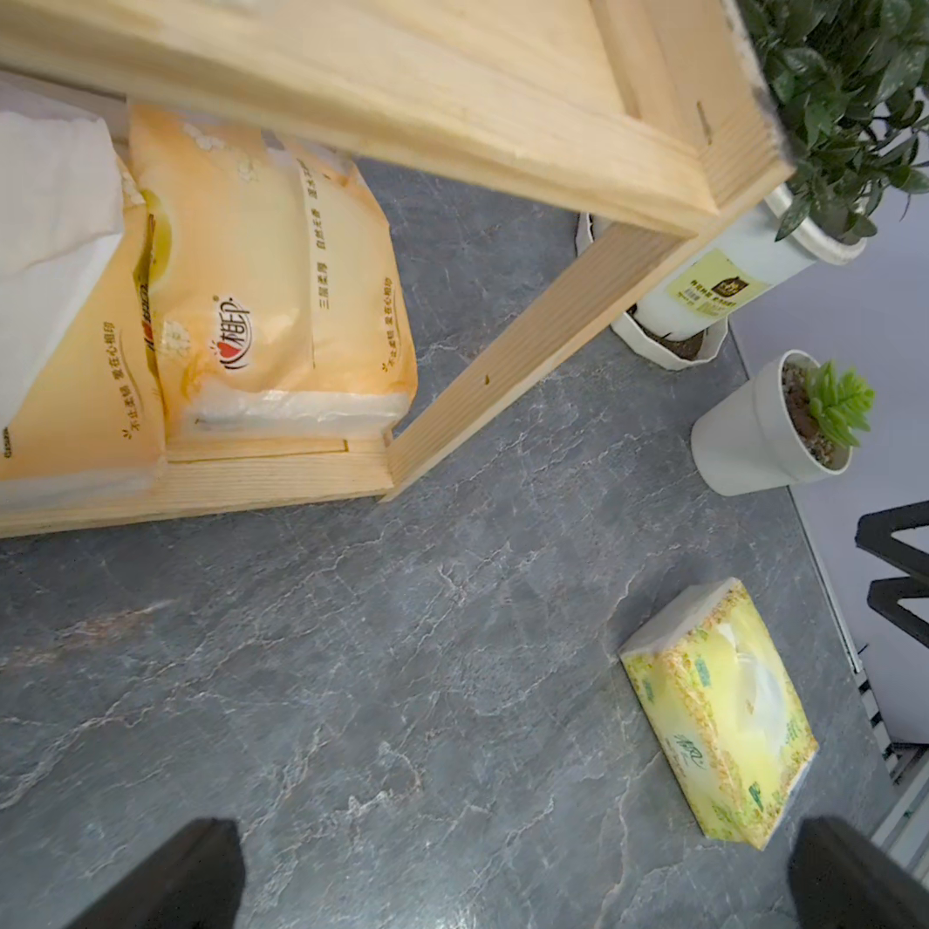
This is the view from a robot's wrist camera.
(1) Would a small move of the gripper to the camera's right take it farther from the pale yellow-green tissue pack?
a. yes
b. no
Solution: b
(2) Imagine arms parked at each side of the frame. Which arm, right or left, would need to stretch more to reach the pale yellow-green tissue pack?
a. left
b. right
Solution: a
